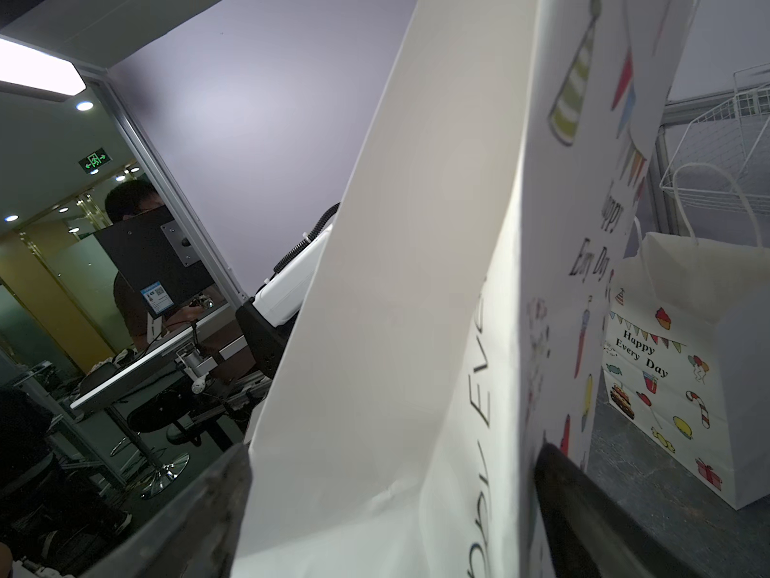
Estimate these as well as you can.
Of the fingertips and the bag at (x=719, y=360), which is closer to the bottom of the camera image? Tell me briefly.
The fingertips are closer to the bottom edge than the bag at (x=719, y=360).

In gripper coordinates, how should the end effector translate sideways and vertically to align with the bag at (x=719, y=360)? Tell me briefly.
The gripper should go 0.345 m right and 0.134 m down.

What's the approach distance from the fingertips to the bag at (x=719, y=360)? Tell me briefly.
Approx. 0.210 m.

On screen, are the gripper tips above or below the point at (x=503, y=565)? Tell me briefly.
In the picture, the gripper tips are above the point at (x=503, y=565).

